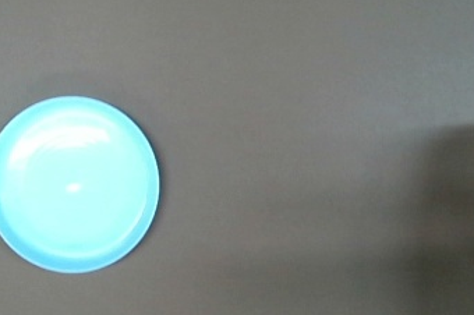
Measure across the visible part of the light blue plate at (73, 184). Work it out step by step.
True span: about 18.7 cm
Opposite edges: (71, 96), (71, 272)
Span in the image = 272 - 96 = 176 px
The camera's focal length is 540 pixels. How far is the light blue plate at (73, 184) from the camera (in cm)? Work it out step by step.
Distance from the camera = focal length * true span / span in the image = 540 * 18.7 / 176 = 57.4 cm
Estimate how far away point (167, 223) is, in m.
0.586
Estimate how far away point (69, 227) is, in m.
0.584
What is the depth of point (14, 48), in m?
0.585
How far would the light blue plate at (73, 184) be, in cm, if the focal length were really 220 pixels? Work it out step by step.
Distance from the camera = focal length * true span / span in the image = 220 * 18.7 / 176 = 23.4 cm
